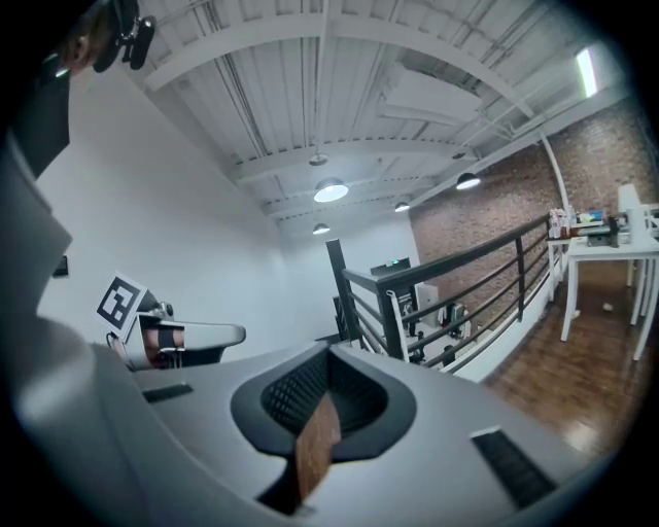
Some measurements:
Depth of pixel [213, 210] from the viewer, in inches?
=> 65.8 in
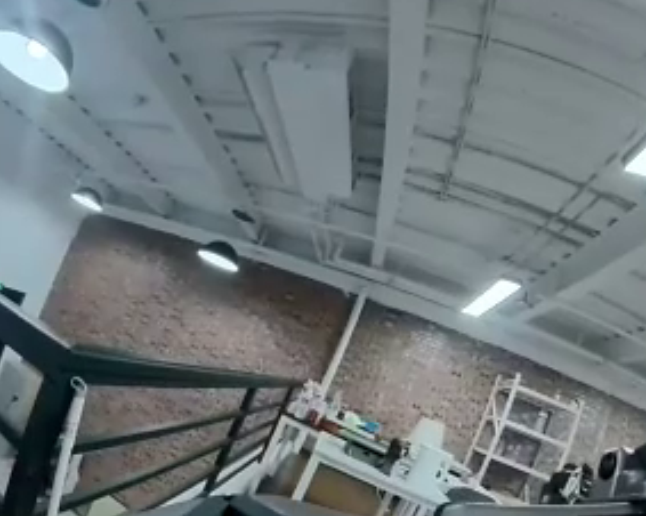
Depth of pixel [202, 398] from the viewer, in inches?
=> 189.7 in
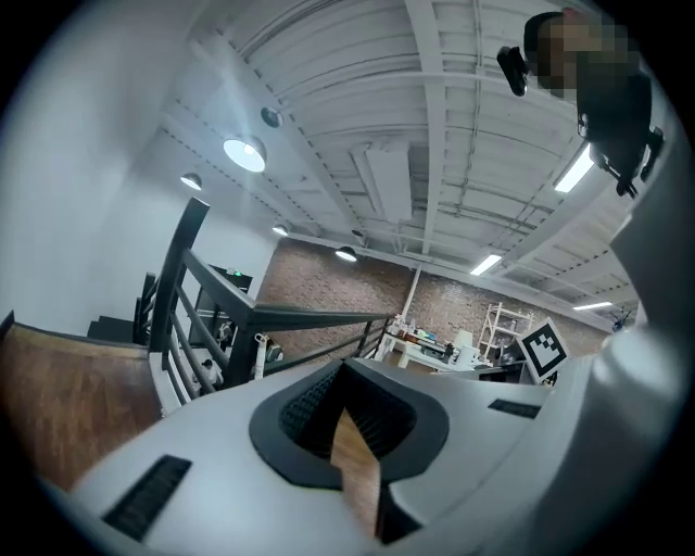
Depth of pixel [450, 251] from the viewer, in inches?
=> 156.6 in
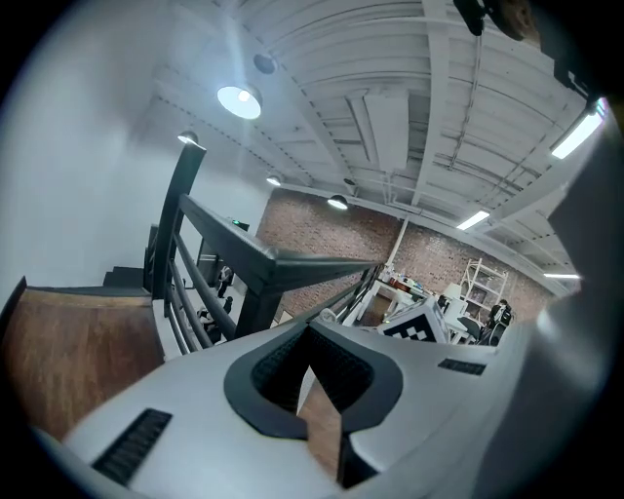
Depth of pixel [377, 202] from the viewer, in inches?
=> 178.4 in
